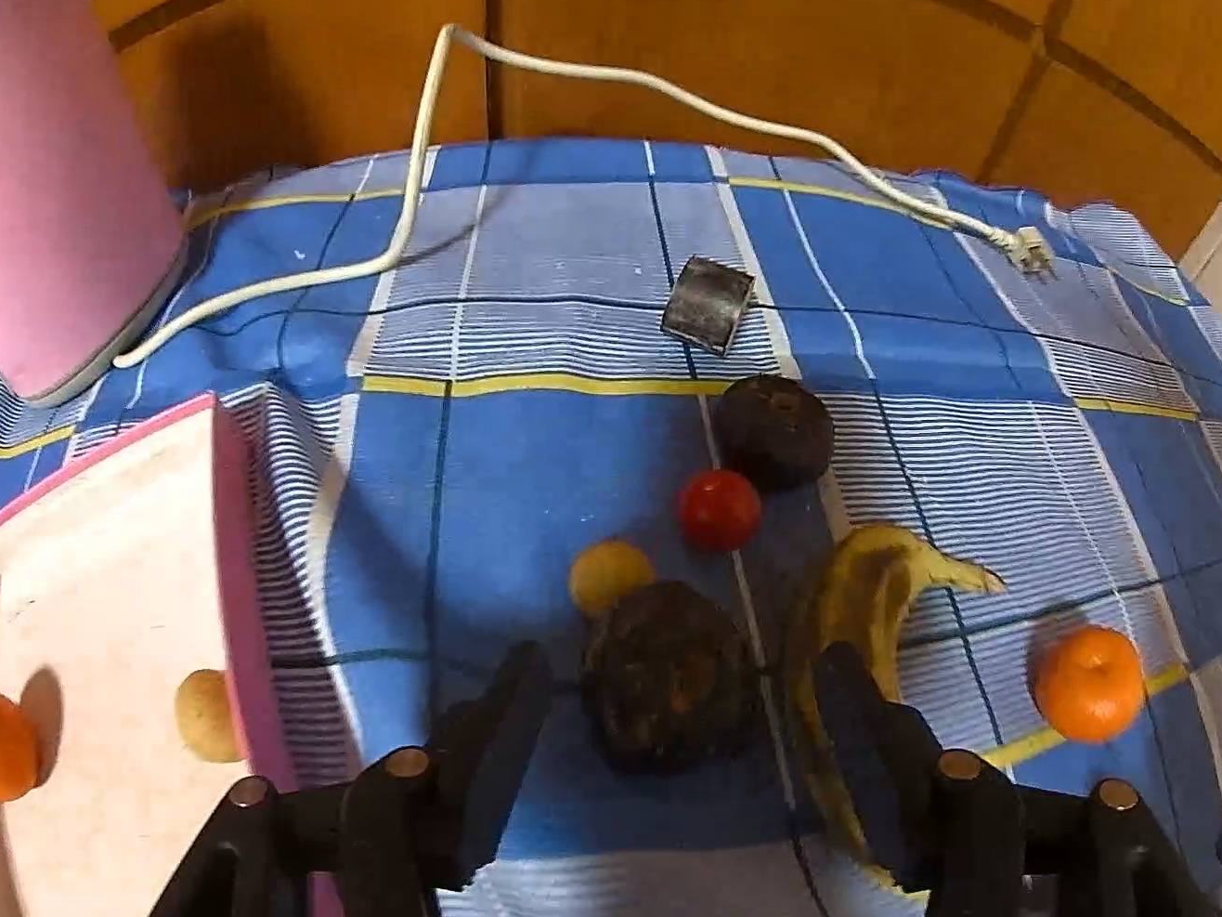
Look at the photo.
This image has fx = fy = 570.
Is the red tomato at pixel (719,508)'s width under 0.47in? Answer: No.
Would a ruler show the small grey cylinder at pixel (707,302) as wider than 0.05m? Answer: No.
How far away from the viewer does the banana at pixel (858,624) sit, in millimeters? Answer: 149mm.
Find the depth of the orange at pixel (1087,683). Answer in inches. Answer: 5.7in.
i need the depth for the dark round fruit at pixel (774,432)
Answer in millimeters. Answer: 186mm.
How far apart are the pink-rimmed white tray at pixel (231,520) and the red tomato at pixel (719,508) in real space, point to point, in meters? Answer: 0.150m.
